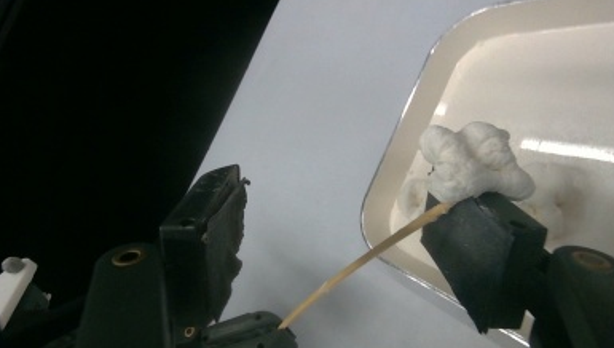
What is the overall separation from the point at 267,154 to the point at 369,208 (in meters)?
0.173

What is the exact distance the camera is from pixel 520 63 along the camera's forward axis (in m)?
0.183

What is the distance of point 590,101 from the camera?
15.3 cm

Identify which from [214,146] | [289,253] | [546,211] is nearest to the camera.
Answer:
[546,211]

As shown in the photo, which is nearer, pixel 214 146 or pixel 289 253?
pixel 289 253

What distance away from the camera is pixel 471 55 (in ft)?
0.683

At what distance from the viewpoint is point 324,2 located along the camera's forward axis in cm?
38.5

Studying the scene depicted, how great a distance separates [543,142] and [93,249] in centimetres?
114.6

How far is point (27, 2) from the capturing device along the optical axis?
0.792 meters

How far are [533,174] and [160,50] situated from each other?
3.154ft

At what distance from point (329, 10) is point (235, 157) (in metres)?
0.192

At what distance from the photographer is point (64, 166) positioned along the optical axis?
2.978 feet

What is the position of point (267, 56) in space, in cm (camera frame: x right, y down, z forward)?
(-5.2, -15.2, 44.9)

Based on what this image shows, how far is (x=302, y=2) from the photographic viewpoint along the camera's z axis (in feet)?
1.409

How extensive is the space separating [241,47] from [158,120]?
1.027 ft

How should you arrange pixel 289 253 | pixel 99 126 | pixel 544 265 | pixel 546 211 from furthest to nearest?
pixel 99 126 > pixel 289 253 > pixel 546 211 > pixel 544 265

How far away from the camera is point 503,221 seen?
2.75 inches

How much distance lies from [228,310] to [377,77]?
0.758ft

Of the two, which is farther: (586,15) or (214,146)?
(214,146)

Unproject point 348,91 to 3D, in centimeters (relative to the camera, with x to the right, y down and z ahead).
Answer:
(3.4, -6.9, 29.0)

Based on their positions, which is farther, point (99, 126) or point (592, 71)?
point (99, 126)

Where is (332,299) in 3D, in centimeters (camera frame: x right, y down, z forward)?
(1.6, 8.0, 22.1)

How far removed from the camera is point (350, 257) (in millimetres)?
223
